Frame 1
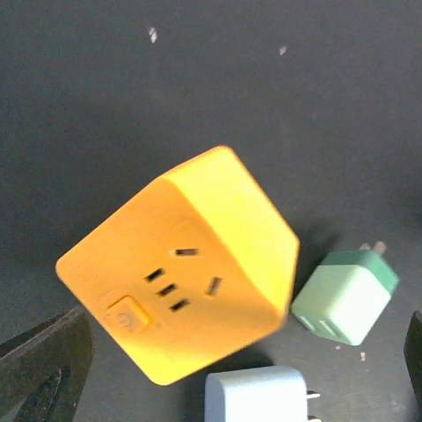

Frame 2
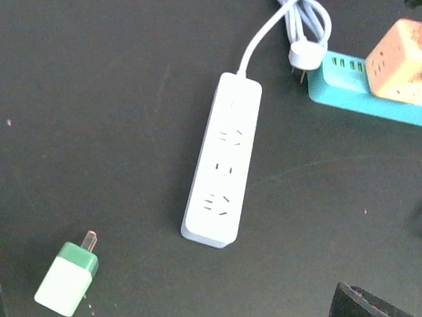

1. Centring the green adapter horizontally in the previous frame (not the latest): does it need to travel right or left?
left
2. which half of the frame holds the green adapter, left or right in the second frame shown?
left
